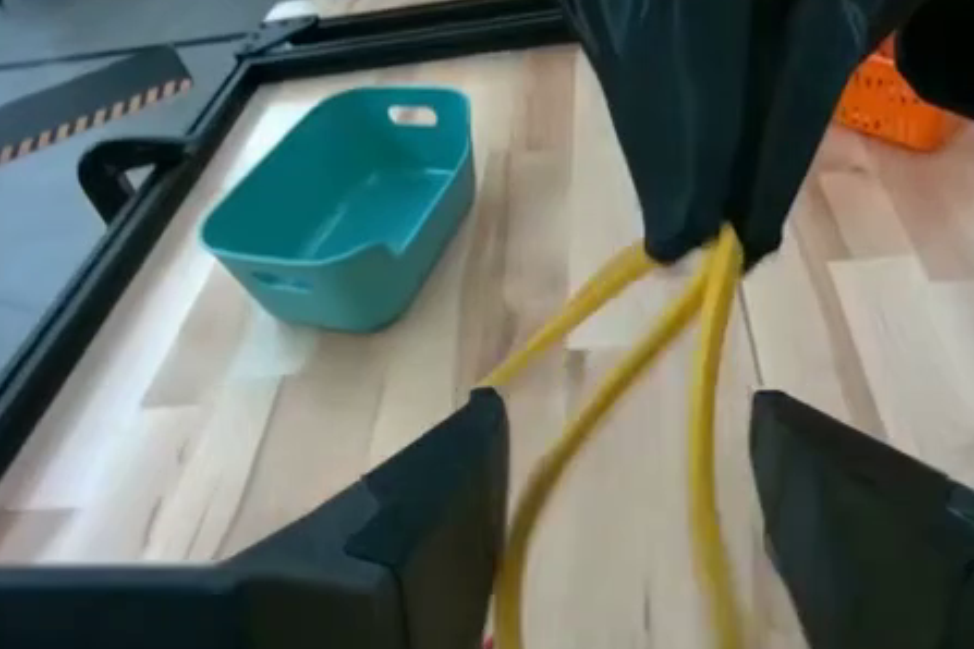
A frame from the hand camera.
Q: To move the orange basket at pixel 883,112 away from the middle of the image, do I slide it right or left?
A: right
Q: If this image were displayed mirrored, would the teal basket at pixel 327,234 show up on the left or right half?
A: right
